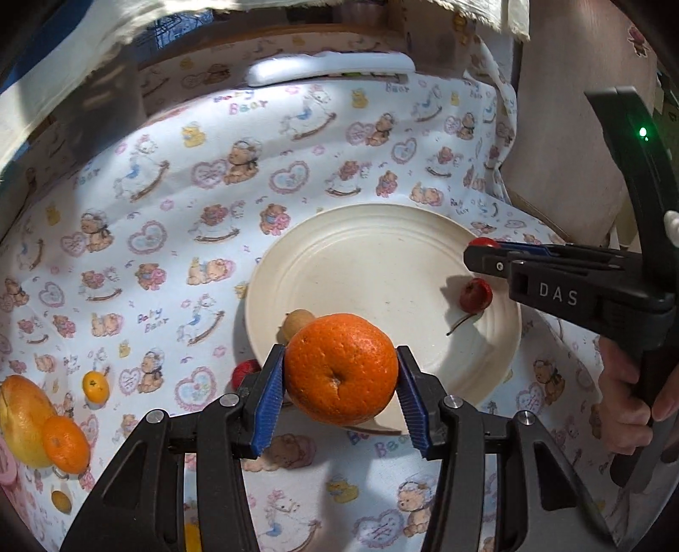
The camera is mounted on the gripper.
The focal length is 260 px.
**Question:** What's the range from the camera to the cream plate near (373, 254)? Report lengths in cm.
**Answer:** 22.0

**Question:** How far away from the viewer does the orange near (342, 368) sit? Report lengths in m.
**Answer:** 0.094

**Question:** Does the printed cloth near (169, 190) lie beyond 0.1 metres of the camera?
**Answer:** Yes.

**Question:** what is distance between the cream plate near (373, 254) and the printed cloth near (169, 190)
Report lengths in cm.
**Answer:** 17.3

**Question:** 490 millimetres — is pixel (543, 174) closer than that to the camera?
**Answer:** Yes.

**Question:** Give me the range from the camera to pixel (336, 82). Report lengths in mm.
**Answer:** 160

